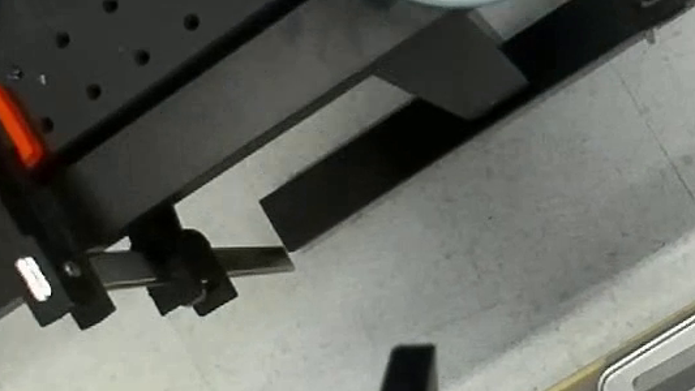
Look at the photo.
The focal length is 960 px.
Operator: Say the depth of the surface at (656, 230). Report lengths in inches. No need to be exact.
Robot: 41 inches, roughly.
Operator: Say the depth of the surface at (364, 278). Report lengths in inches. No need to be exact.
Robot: 45 inches, roughly.
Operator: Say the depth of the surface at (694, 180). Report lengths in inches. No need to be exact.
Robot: 40 inches, roughly.
